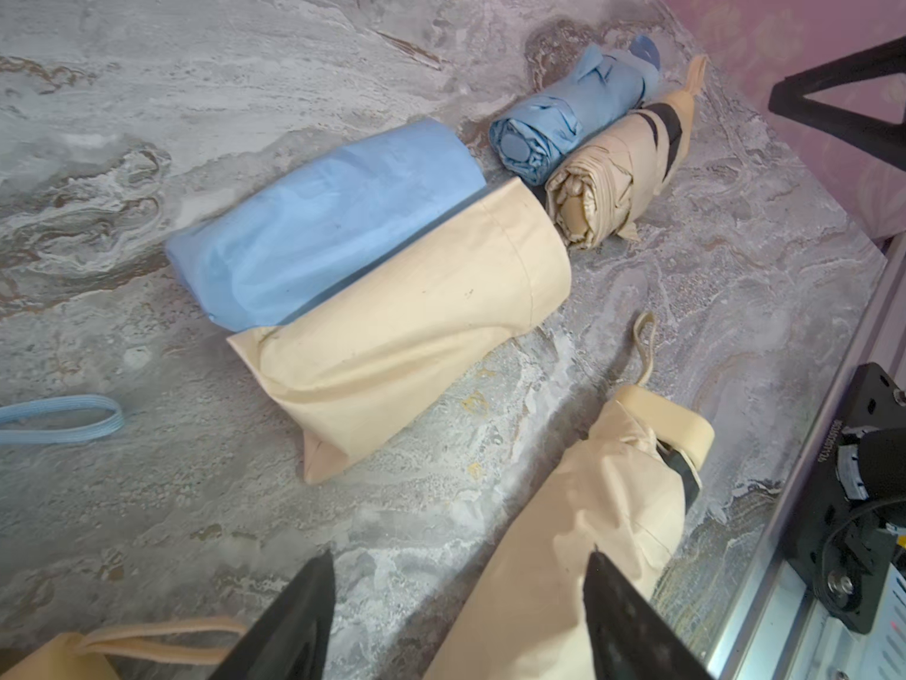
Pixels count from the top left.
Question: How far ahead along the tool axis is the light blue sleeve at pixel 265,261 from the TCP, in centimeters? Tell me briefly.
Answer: About 10 centimeters.

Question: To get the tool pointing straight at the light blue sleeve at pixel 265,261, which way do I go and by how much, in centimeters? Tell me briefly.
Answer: 8 centimeters to the left and 4 centimeters up.

